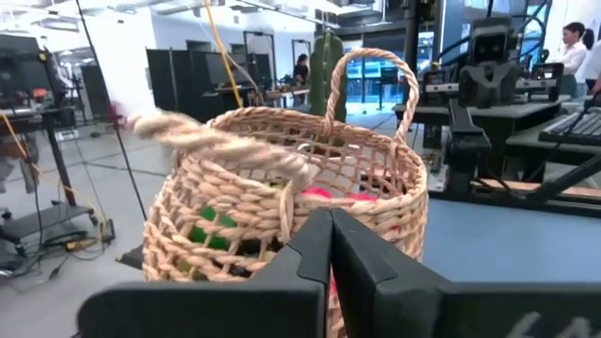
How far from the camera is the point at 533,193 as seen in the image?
0.623 metres

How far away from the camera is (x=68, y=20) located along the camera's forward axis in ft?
16.240

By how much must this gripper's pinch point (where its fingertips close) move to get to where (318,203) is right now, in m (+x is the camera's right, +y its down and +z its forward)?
(0.001, 0.003, 0.100)

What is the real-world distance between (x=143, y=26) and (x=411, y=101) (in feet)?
22.920

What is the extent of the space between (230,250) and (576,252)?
0.548 meters

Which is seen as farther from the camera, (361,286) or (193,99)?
(193,99)

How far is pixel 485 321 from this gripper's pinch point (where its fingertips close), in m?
0.076

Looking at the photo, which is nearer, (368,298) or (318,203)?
(368,298)

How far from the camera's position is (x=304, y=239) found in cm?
7.9

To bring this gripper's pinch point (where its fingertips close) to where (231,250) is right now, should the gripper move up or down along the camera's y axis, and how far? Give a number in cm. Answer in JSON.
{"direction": "down", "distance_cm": 4.1}

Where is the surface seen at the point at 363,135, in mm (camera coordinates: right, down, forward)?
(83, -49, 414)

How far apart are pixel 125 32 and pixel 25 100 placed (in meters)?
3.967

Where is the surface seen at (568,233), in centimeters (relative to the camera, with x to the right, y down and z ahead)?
(46.7, 10.9, 52.8)

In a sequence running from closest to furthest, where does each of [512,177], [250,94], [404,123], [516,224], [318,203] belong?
[318,203], [404,123], [516,224], [512,177], [250,94]

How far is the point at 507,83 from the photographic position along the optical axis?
0.433m

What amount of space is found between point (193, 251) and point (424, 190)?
0.652 ft

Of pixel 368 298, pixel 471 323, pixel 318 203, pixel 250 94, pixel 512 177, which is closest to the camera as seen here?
pixel 471 323

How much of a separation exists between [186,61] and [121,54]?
1.274 meters

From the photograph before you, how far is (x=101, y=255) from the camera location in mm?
2561

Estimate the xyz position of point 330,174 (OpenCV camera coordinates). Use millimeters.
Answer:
(42, 4, 474)

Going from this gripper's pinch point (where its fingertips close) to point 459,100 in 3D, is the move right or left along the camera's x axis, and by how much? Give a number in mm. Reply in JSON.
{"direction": "right", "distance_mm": 238}

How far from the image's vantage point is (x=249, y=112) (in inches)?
16.64

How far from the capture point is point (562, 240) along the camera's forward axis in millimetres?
507

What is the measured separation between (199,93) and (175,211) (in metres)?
6.256

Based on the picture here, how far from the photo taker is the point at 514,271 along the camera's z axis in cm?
43.9

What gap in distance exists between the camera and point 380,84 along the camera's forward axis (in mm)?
4549

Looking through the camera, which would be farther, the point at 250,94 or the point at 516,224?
the point at 250,94
